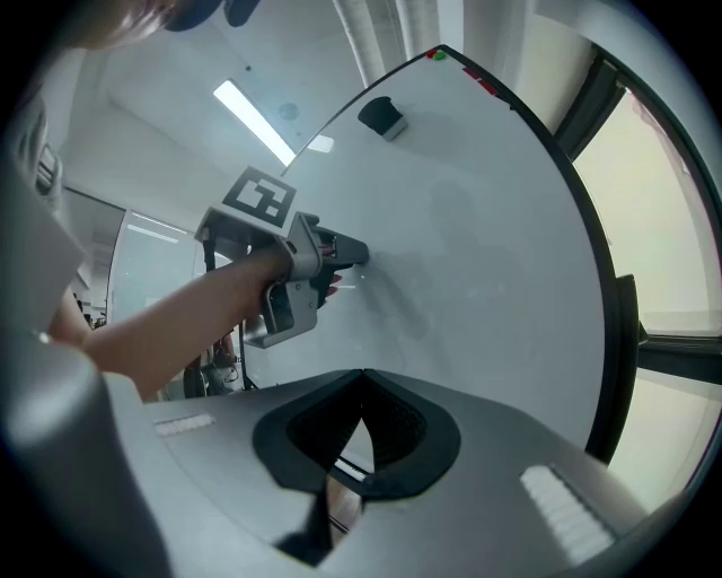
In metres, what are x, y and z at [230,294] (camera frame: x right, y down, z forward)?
(-0.115, 0.007, 0.126)

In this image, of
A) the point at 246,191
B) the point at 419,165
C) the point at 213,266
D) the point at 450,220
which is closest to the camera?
the point at 246,191

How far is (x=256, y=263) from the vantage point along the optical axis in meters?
0.14

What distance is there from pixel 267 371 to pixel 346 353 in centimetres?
46.3

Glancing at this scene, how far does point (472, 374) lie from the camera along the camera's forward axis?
15.8 centimetres

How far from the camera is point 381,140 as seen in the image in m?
0.26

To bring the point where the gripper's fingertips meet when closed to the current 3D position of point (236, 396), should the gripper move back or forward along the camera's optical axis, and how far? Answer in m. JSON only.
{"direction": "back", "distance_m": 0.050}

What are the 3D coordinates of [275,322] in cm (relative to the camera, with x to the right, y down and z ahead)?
(-7.8, 3.2, 13.9)

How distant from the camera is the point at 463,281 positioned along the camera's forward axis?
0.17m

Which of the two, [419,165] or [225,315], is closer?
[225,315]

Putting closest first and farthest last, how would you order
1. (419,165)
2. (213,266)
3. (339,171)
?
1. (213,266)
2. (419,165)
3. (339,171)

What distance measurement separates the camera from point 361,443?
0.797ft

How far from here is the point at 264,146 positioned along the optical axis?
1769 millimetres

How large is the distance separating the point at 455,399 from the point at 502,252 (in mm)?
160

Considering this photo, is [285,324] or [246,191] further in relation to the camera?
[285,324]

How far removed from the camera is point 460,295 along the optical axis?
17.6 cm

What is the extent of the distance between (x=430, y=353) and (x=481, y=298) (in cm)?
8.8

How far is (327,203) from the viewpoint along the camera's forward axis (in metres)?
0.35

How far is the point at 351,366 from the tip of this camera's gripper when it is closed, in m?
0.19

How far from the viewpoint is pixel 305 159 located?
18.34 inches

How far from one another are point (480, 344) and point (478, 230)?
12.5cm

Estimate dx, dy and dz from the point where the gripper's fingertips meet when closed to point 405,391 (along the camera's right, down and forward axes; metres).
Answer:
(0.028, -0.001, -0.031)

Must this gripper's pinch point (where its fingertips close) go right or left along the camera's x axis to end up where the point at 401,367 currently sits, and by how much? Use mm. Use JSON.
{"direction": "right", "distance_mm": 57}

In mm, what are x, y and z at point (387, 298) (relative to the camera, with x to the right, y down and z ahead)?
(33, 18, 238)

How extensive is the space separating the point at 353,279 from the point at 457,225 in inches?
6.87

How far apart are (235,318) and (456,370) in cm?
23.5

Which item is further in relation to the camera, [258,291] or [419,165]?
[419,165]
